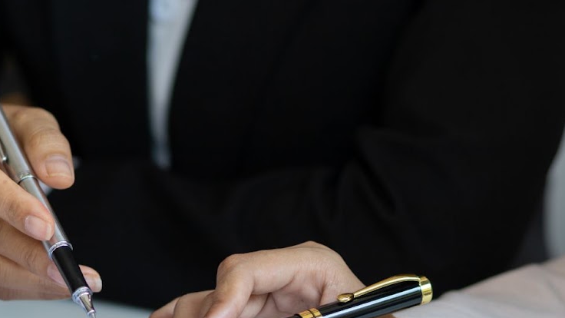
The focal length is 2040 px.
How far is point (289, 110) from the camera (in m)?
1.174
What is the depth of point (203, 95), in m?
1.179
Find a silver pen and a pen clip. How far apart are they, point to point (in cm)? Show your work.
Silver pen: at (31, 184), depth ≈ 88.5 cm
Pen clip: at (391, 283), depth ≈ 85.4 cm
Difference across the image ≈ 16.0 cm
Depth difference = 88.5 - 85.4 = 3.1 cm
Total distance = sqrt(difference across the image^2 + depth difference^2) = sqrt(16.0^2 + 3.1^2) = 16.3 cm
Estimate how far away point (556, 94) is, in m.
1.084
